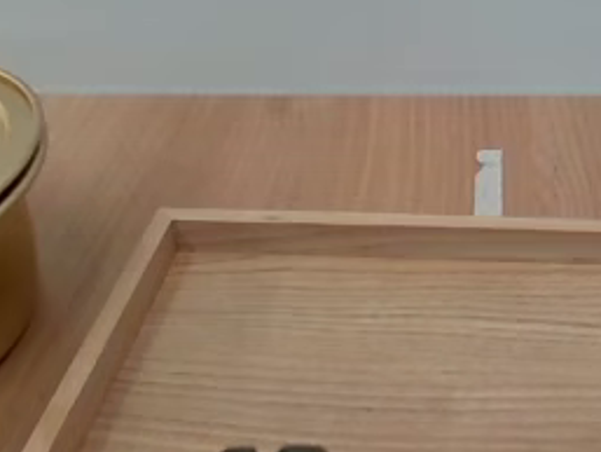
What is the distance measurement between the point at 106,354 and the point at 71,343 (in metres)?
0.04

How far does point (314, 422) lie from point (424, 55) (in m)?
0.24

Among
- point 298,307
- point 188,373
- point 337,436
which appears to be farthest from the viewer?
point 298,307

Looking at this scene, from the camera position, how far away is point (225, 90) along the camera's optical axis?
1.634 feet

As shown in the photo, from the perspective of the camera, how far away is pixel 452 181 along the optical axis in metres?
0.40

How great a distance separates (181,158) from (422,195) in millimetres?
123

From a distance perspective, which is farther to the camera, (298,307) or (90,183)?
(90,183)

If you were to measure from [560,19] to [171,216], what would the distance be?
219 mm

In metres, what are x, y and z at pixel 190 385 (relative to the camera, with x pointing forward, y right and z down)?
(0.302, -0.036, 0.052)

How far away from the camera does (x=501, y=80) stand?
0.46 meters

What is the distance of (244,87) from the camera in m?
0.49

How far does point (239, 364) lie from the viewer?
12.10 inches

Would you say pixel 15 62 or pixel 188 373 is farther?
pixel 15 62

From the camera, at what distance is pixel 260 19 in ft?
1.54

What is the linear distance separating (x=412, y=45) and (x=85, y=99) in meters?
0.18

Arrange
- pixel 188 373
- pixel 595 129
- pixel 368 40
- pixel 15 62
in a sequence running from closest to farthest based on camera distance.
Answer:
pixel 188 373 → pixel 595 129 → pixel 368 40 → pixel 15 62

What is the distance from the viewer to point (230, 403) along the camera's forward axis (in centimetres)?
29.3

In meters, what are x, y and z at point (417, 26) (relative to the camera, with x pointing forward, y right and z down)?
(0.457, 0.060, -0.100)

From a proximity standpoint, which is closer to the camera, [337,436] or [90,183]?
[337,436]

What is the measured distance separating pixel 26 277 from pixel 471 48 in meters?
0.25

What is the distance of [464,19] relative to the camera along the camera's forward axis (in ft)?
1.48

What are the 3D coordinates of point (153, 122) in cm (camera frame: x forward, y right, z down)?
(48.0, -7.5, -5.3)

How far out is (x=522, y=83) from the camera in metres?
0.46
